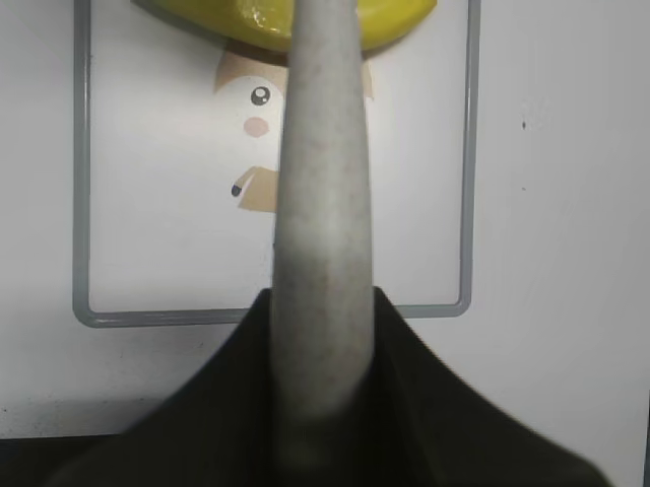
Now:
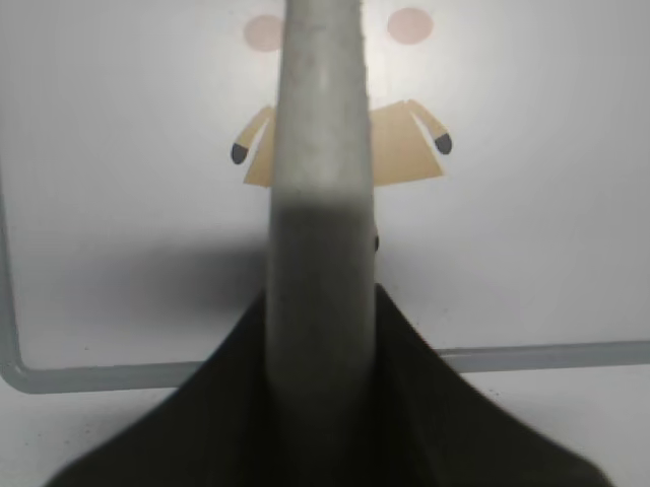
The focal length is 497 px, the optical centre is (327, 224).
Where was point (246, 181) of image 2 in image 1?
[239, 206]
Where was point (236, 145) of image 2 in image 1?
[234, 186]
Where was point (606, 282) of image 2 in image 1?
[419, 265]
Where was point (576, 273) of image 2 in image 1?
[405, 261]
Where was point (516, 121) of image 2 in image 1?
[378, 184]
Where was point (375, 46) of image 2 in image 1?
hidden
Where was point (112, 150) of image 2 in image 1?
[162, 184]
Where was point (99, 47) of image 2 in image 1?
[160, 127]
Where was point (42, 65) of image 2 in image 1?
[124, 134]
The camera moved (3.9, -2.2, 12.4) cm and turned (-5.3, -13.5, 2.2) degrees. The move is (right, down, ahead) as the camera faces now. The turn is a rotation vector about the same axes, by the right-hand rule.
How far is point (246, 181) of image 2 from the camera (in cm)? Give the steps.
Same point in image 1: (239, 206)
Lens distortion: small
With the camera's turn undone = (239, 206) rotated by (5.3, 13.5, -2.2) degrees = (355, 161)
Parallax in x = 355 - 246 = 109 px
Pixels from centre = 355 - 327 = 28 px
Depth = (focal length * move right - pixels from centre * move ahead) / parallax = (497 * 3.9 - 28 * 12.4) / 109 = (1938.3 - 347.2) / 109 = 1591.1 / 109 = 14.6 cm
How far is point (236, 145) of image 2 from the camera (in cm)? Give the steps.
Same point in image 1: (234, 186)
Lens distortion: small
With the camera's turn undone = (234, 186) rotated by (5.3, 13.5, -2.2) degrees = (350, 141)
Parallax in x = 350 - 236 = 114 px
Pixels from centre = 350 - 327 = 23 px
Depth = (focal length * move right - pixels from centre * move ahead) / parallax = (497 * 3.9 - 23 * 12.4) / 114 = (1938.3 - 285.2) / 114 = 1653.1 / 114 = 14.5 cm
